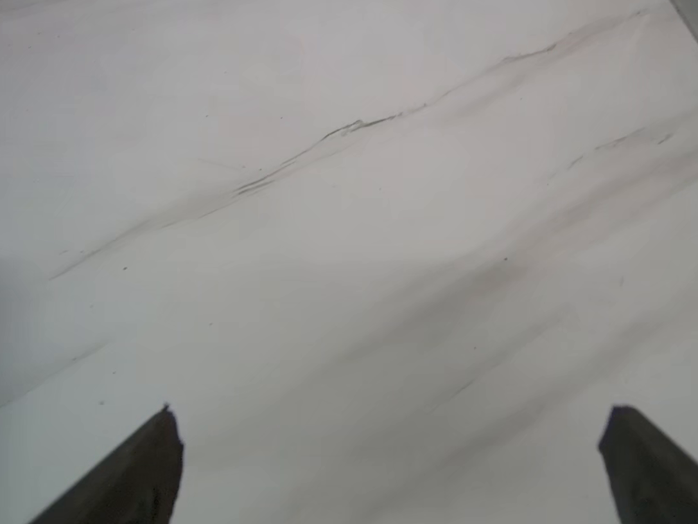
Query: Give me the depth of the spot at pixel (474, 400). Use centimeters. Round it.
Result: 21cm
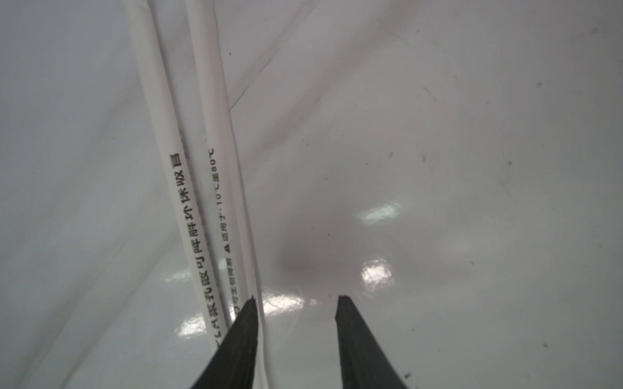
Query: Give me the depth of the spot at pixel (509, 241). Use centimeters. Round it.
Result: 11cm
